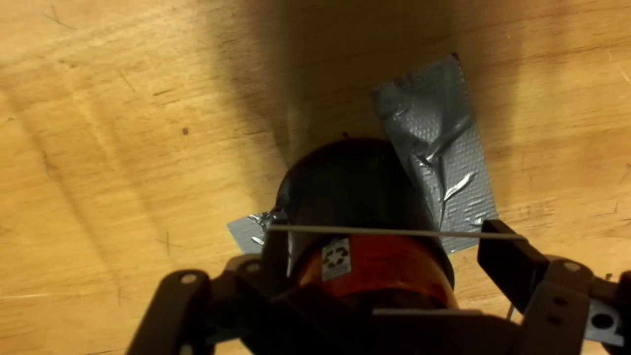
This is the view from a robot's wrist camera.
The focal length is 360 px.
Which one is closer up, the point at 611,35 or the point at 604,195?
the point at 611,35
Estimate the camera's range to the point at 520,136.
8.2 inches
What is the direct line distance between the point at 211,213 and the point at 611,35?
9.5 inches
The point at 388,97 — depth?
7.8 inches
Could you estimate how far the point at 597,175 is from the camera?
8.6 inches
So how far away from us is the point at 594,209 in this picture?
9.0 inches
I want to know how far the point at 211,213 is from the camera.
9.2 inches
